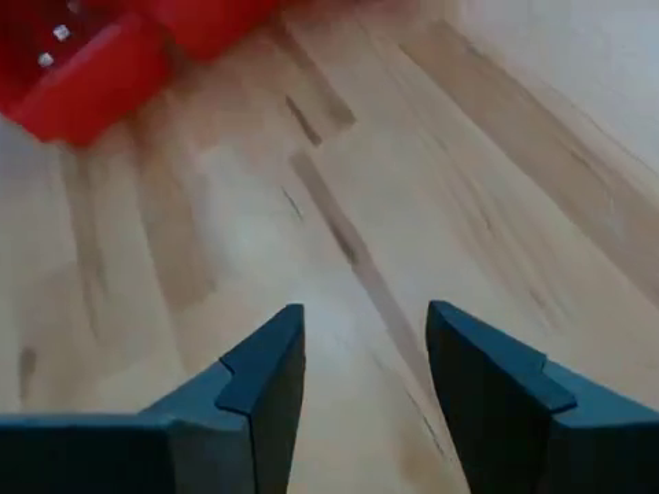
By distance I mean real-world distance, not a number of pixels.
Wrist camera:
What's the as-the-crow-flies distance from the spot at pixel (357,206) to the spot at pixel (413,76)? ~8.5 cm
So how far is the spot at pixel (3,188) from the spot at pixel (375,162)? ~26.2 cm
the depth at the spot at pixel (647,265)? ~16.7 cm
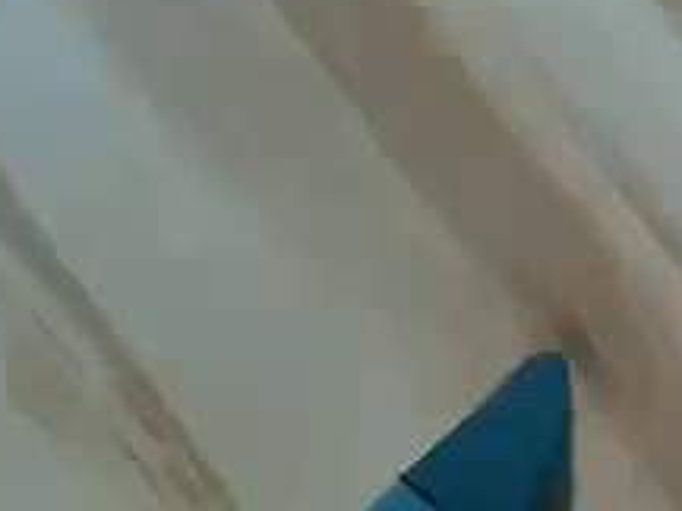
What's the as-the-crow-flies distance from the spot at pixel (26,42) to the spot at pixel (595,433)? ~17.9 cm
So how far is the spot at pixel (314,74) from the spot at pixel (405,345)? ~7.7 cm
the depth at the spot at pixel (232,130)? ~27.9 cm
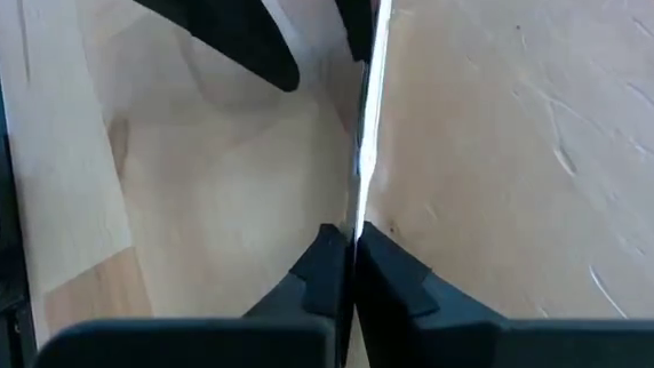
What's the as-the-crow-flies distance from the spot at pixel (253,257) to the spot at pixel (192,66)? ~6.4 cm
So how far is the spot at pixel (223,66) from the spot at pixel (541,215)? ~9.5 cm
the depth at the spot at pixel (631,105)? ~8.3 cm
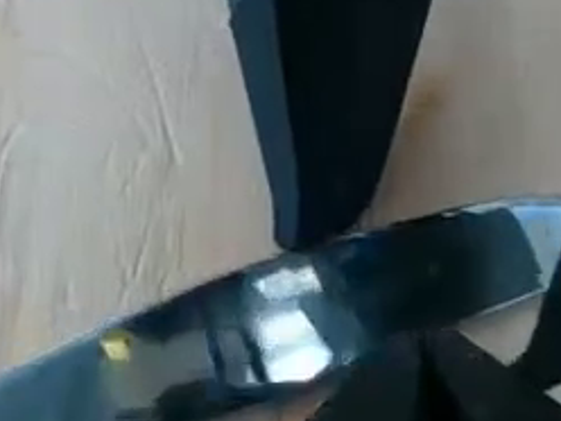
What's the as-the-crow-flies distance from the spot at pixel (469,399) to the spot at pixel (394,62)? ~4.4 cm
So how far is the spot at pixel (349,57) from the spot at pixel (326,44)? ~0.5 cm
the depth at the spot at pixel (365,46)? ~9.1 cm
